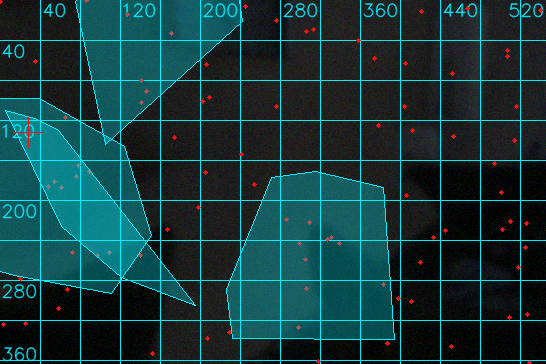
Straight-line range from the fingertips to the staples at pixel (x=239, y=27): 10.4 cm.
